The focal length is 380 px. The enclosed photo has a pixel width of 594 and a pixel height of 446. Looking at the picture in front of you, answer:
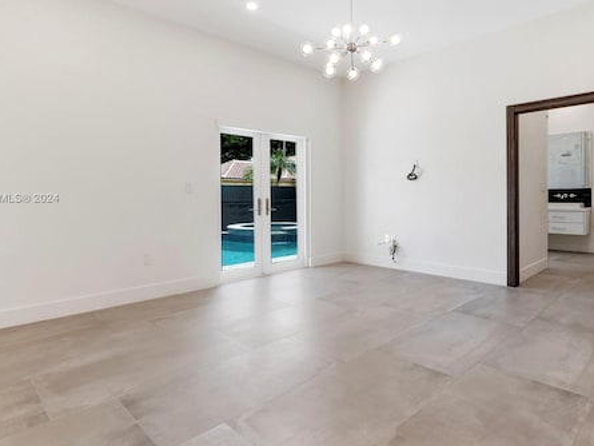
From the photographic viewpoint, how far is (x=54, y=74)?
3.91m

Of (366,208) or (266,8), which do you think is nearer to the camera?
(266,8)

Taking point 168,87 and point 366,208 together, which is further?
point 366,208

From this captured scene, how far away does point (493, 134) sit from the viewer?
4889 millimetres

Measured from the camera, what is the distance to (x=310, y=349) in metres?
3.09

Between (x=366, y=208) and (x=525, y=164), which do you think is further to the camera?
(x=366, y=208)

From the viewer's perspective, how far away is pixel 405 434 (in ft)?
6.51

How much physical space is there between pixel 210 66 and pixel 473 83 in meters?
3.65

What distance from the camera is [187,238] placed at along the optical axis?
4.98m

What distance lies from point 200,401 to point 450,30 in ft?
16.4

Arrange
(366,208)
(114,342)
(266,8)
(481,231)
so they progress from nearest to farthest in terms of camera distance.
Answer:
1. (114,342)
2. (266,8)
3. (481,231)
4. (366,208)

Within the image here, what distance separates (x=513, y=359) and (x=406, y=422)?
1.24m

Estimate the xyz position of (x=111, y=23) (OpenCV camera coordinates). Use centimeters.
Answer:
(-209, -227, 423)

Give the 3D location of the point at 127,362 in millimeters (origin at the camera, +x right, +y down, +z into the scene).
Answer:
(-1262, 1035, 2963)

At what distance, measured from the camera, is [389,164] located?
6.17 meters

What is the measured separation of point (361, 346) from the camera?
3.10m

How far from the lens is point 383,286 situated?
5057 millimetres

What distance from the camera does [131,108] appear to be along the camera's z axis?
14.5 feet

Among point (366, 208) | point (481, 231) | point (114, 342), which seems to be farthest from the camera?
point (366, 208)

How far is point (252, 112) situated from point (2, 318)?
12.3 feet

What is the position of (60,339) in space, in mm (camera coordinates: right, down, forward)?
(-2043, 1001, 3450)

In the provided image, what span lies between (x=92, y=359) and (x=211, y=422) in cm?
140

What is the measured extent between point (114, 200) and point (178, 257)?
40.8 inches
